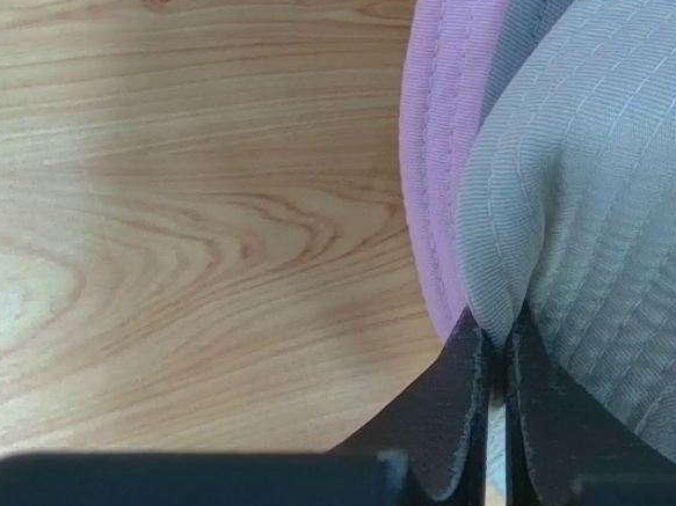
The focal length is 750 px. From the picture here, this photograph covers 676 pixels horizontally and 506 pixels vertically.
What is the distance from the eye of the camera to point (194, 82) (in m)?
0.22

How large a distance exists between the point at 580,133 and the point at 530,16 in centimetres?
2.6

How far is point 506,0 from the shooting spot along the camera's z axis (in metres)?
0.14

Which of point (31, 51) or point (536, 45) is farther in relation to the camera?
point (31, 51)

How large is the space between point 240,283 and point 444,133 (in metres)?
0.11

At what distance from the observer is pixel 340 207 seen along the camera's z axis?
0.781ft

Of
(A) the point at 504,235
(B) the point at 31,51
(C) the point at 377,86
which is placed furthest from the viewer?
(C) the point at 377,86

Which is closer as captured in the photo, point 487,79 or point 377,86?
point 487,79

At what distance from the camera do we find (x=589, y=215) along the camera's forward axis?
0.15 meters

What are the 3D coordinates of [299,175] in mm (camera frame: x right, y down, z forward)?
(-10, -23, 233)

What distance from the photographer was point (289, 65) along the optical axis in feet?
0.74

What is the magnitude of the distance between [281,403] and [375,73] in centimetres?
10.7

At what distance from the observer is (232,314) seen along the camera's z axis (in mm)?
236

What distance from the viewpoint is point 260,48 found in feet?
0.73

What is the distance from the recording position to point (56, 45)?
8.32 inches

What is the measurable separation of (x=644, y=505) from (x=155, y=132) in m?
0.20

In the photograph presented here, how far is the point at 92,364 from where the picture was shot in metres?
0.23

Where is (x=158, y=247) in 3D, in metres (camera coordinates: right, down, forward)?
(-0.049, -0.002, 0.228)

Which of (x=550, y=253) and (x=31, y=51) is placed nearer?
(x=550, y=253)

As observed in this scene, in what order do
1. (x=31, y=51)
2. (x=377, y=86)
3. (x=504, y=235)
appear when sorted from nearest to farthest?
(x=504, y=235) → (x=31, y=51) → (x=377, y=86)

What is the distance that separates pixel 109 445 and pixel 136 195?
7.3cm

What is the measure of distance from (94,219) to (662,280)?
0.497 ft

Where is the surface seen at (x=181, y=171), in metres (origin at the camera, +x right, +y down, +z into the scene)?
(-0.042, -0.023, 0.225)
